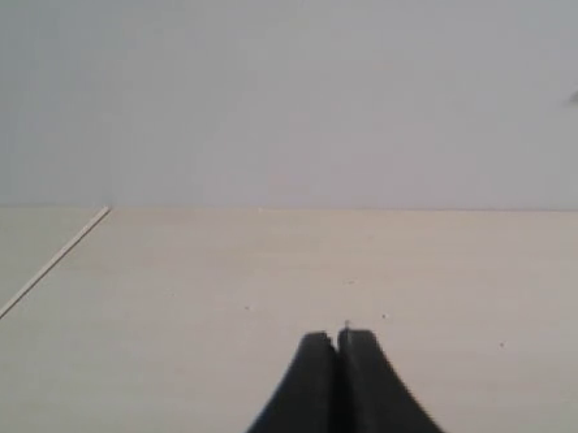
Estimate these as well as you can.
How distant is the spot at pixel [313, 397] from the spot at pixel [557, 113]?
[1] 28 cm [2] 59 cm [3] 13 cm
2
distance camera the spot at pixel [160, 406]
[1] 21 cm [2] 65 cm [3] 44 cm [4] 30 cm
3
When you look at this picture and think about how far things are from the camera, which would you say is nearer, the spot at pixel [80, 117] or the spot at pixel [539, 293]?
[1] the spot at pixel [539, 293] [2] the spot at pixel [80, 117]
1
